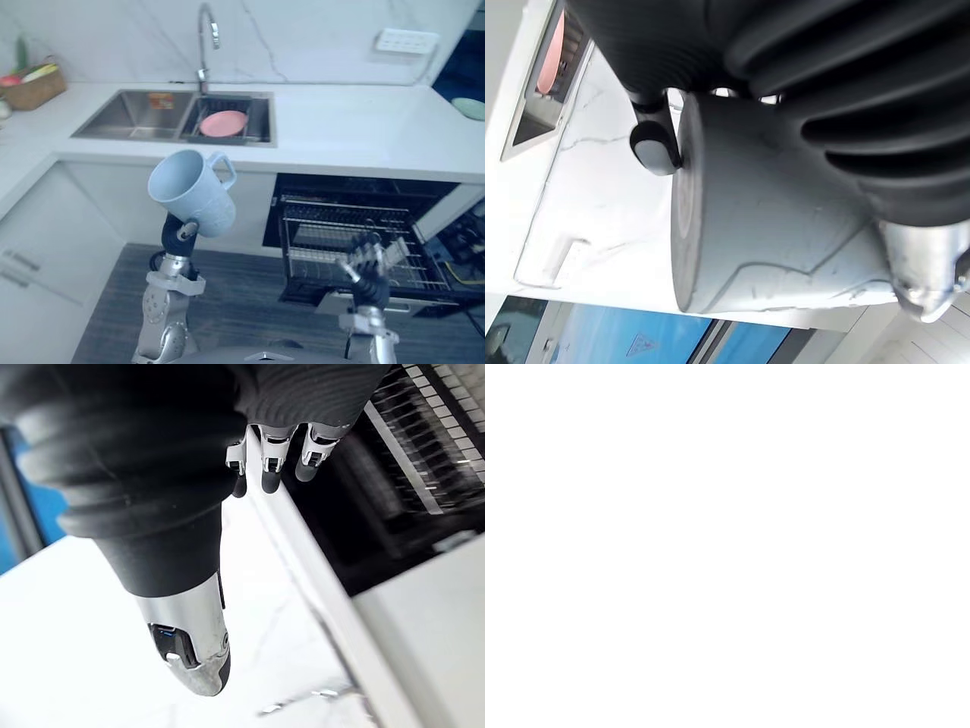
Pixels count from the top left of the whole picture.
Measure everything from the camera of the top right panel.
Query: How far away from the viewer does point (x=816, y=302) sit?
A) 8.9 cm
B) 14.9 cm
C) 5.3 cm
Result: A
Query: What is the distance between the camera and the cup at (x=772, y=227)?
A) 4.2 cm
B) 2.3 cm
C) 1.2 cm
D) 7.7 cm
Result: D
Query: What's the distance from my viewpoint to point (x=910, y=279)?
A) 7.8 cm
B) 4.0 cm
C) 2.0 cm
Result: A
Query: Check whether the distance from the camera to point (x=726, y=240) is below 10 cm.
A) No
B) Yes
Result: B
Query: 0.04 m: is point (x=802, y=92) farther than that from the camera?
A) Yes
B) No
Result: A
